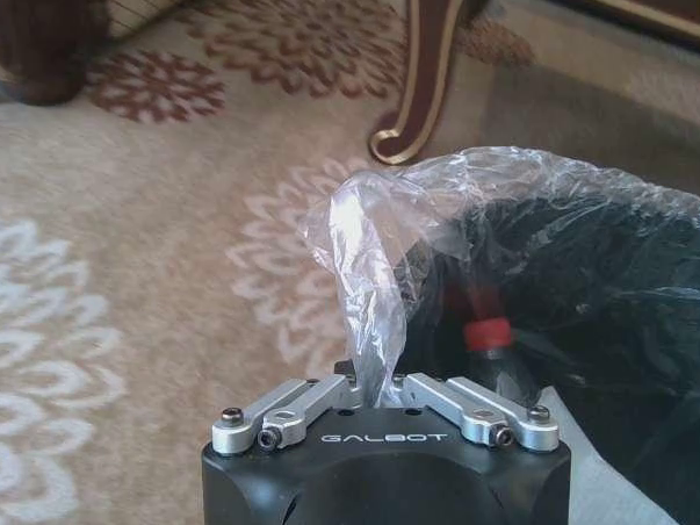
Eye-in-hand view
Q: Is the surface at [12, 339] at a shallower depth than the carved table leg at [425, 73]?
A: yes
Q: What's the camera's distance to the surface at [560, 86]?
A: 110.2 cm
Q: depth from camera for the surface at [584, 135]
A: 97.2 cm
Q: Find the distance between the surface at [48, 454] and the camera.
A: 38.6 cm
